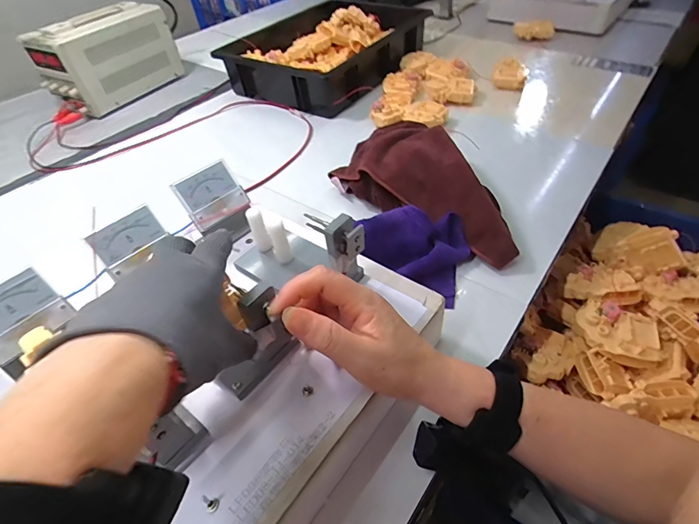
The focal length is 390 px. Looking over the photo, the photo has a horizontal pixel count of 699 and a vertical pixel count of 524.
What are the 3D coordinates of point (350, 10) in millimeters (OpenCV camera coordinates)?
(6, -647, 1016)

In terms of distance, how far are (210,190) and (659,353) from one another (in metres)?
0.558

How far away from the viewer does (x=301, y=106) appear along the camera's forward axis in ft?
2.656

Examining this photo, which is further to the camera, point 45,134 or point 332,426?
point 45,134

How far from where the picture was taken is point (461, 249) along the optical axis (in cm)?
49.5

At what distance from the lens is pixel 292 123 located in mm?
796

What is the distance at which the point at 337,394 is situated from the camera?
0.315 m

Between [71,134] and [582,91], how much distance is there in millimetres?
1214

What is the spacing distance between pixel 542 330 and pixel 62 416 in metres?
0.542

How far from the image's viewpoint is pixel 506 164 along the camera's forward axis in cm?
65.4

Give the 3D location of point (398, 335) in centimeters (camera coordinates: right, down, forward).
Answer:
(3.5, 5.2, 27.6)

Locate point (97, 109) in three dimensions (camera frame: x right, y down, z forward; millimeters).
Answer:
(-524, -318, 856)

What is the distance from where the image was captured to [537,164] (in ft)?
2.127

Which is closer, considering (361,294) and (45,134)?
(361,294)

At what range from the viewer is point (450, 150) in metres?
0.545

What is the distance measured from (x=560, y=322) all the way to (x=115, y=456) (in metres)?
0.585

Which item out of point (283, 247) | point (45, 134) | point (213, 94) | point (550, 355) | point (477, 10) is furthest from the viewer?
point (477, 10)

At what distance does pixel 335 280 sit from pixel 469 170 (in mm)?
323

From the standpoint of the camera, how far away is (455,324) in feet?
1.422

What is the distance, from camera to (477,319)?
439mm

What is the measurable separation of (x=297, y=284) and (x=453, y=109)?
25.96 inches

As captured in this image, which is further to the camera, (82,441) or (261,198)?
(261,198)

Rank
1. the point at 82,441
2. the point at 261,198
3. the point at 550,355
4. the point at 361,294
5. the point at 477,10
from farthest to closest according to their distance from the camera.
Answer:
the point at 477,10
the point at 261,198
the point at 550,355
the point at 361,294
the point at 82,441
